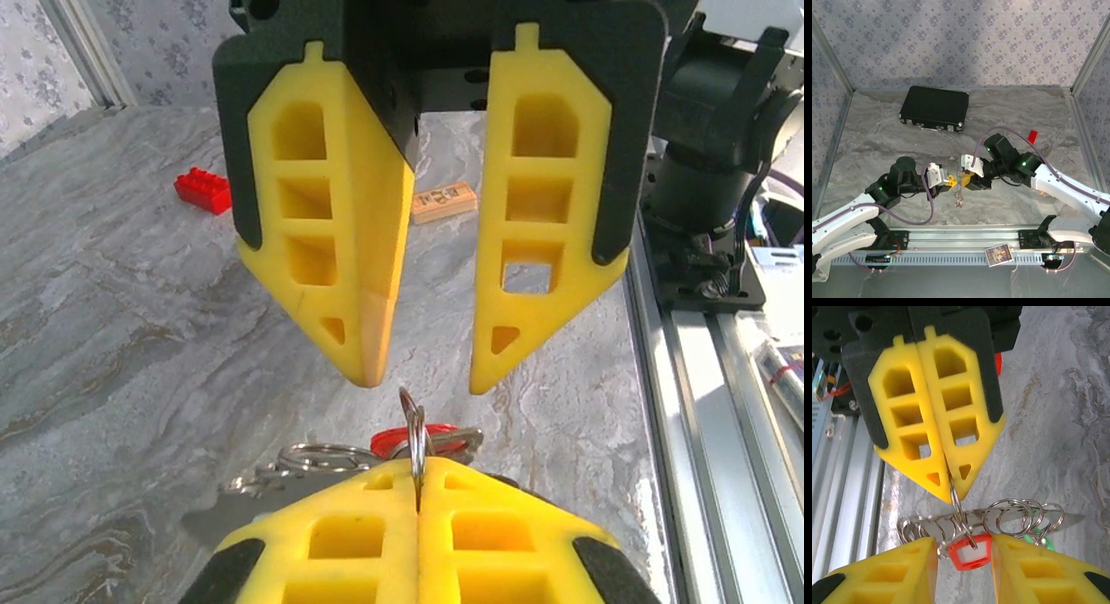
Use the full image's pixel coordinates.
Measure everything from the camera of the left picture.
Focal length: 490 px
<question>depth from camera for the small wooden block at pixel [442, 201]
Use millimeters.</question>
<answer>444 millimetres</answer>
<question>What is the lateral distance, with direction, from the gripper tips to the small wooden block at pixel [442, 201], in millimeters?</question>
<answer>right 26 millimetres</answer>
